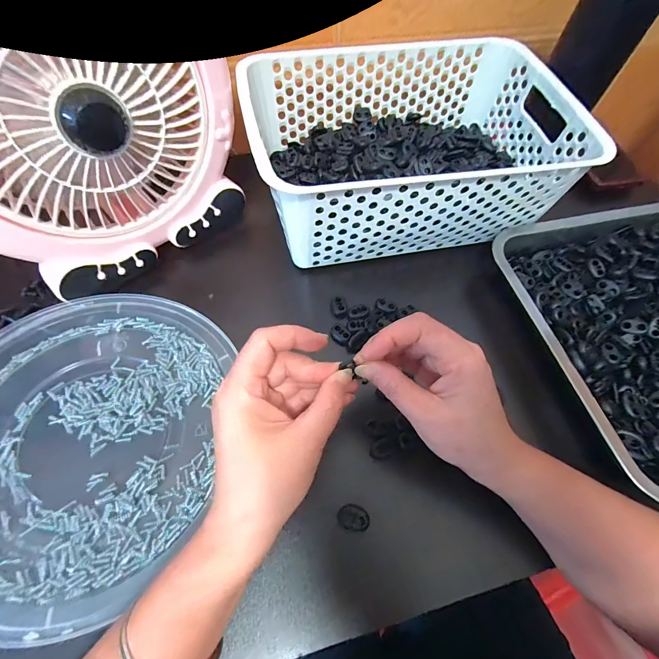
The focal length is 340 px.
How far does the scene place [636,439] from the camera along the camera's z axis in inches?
10.51

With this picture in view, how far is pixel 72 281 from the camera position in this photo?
12.00 inches

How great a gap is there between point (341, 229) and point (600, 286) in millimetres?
264

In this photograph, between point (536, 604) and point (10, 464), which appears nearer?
point (10, 464)

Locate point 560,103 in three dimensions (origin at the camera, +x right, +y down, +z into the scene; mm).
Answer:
(240, -234, 356)

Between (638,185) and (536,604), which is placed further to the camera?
(638,185)

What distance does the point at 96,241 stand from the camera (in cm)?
30.6

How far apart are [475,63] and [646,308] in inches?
13.43

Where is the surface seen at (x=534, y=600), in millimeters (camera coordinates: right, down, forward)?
(228, 303, 383)

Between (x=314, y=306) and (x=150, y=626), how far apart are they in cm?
25.9

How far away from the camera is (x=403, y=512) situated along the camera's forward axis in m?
0.314

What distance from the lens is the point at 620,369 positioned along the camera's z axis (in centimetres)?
29.7

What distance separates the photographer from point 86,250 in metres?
0.303

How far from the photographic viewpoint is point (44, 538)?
0.764 feet

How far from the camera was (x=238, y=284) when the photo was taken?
41.0 centimetres

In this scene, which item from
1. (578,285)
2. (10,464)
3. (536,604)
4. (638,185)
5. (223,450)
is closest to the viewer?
(223,450)

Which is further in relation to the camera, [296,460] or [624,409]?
[624,409]

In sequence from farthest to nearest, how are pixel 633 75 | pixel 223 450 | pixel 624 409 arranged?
1. pixel 633 75
2. pixel 624 409
3. pixel 223 450

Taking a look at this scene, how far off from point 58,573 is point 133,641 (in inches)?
3.95

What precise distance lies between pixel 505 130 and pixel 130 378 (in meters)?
0.503

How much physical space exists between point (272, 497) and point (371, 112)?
1.468 ft

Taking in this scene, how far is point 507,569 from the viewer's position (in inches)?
10.87

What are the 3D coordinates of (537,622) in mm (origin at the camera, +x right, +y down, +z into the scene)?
(227, 319, 375)
